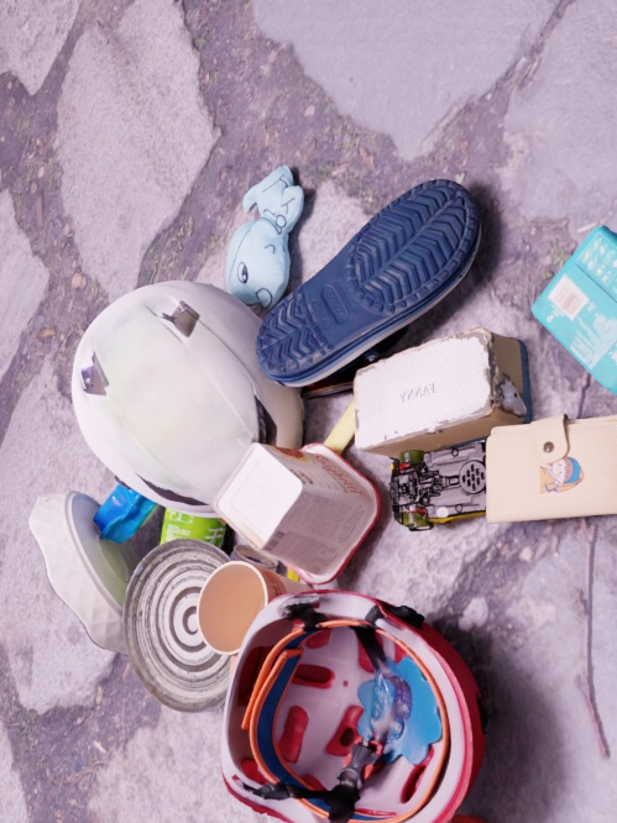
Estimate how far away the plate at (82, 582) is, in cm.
127.5
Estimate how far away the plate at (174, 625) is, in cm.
116.3
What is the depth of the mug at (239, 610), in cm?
105.2
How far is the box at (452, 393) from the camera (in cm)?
102.5
